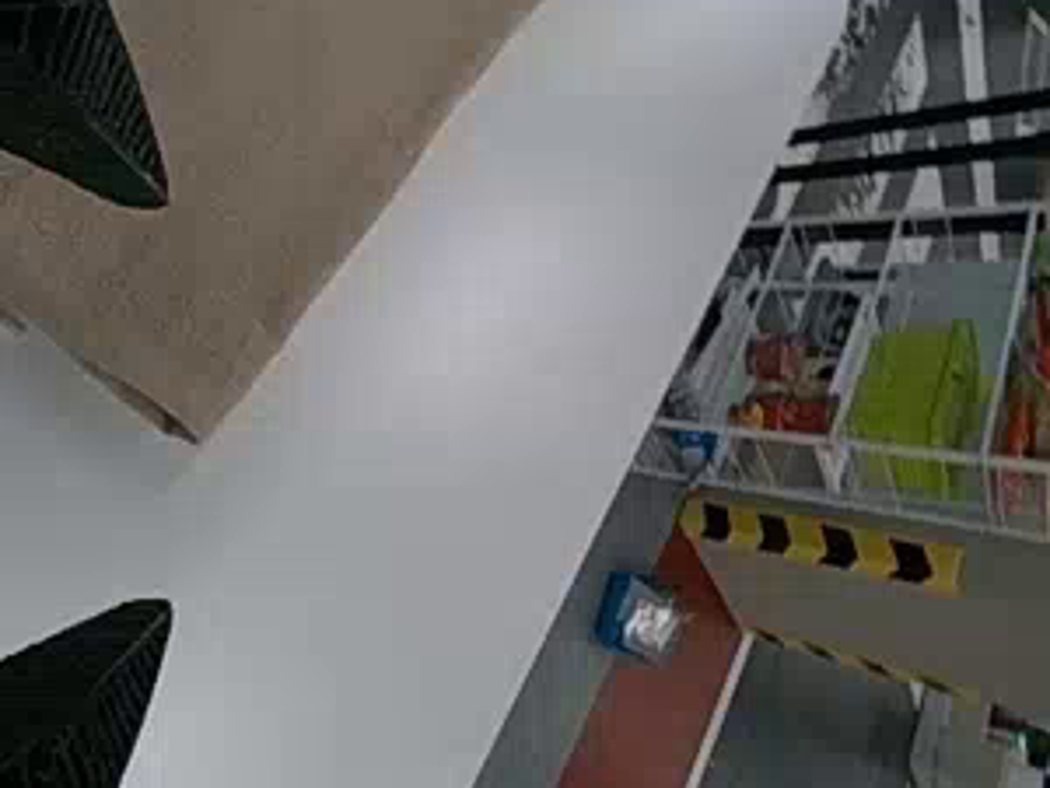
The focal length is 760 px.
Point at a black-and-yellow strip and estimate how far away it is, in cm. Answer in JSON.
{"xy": [810, 541], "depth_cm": 224.6}
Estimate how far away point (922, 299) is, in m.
2.283
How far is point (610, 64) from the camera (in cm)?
62.6
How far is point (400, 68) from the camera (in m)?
0.453
